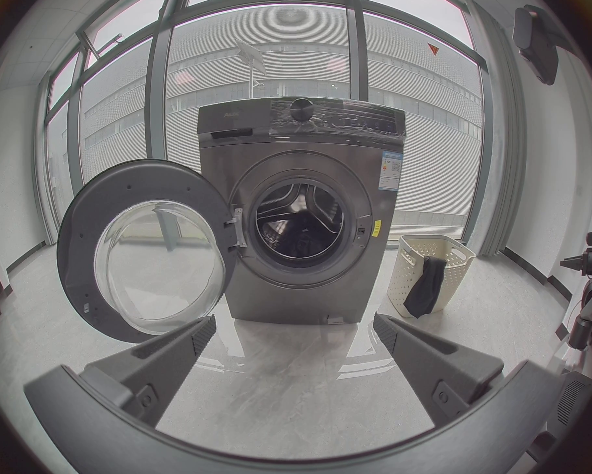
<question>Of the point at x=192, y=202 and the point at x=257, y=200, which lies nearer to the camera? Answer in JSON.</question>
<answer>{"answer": "point at x=192, y=202"}</answer>
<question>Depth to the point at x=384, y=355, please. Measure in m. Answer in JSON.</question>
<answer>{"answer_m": 0.558}</answer>
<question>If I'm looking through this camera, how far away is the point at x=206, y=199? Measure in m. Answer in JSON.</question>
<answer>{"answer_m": 0.376}</answer>
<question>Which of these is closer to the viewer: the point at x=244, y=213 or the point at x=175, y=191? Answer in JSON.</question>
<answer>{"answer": "point at x=175, y=191"}</answer>
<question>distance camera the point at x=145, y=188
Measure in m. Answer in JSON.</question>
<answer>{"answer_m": 0.251}</answer>
